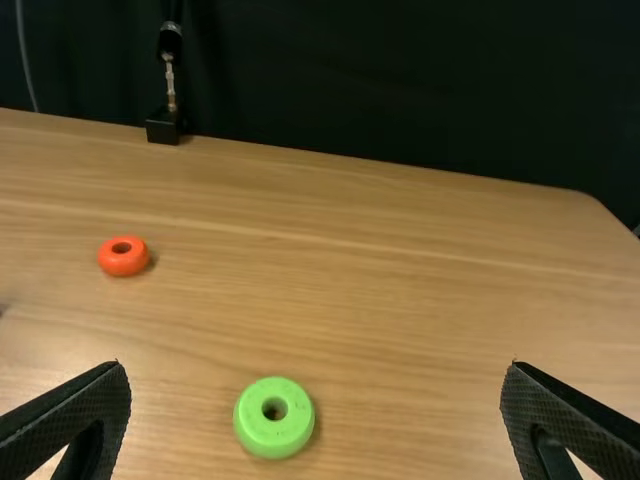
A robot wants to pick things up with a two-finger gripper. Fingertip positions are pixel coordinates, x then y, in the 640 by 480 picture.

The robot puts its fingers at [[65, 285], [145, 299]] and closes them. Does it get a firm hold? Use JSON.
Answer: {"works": false, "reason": "misses"}

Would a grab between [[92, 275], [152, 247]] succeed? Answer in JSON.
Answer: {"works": true}

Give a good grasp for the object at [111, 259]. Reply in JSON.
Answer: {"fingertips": [[87, 269], [160, 255]]}

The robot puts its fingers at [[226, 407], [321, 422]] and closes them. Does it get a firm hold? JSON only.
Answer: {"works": true}

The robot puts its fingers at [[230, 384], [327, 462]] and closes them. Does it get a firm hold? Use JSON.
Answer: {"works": true}

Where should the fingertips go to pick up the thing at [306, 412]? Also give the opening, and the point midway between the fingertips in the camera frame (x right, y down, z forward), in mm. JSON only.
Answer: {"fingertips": [[217, 416], [327, 430]], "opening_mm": 74, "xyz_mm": [-28, 123, 260]}

